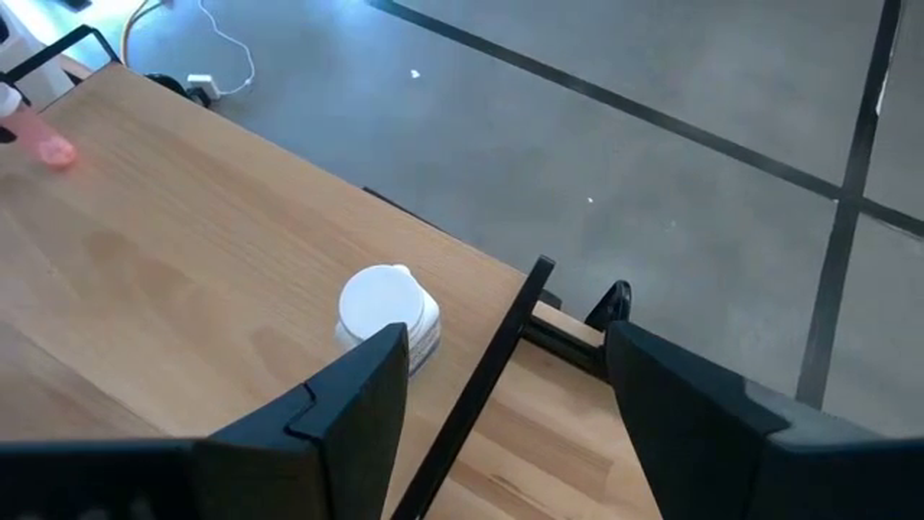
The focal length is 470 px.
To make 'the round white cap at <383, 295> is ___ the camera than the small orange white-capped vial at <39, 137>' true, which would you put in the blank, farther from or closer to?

closer to

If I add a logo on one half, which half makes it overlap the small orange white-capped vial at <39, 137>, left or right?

left

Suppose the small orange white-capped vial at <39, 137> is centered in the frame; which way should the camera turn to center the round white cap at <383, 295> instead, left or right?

right

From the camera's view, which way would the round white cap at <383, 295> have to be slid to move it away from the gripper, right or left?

left

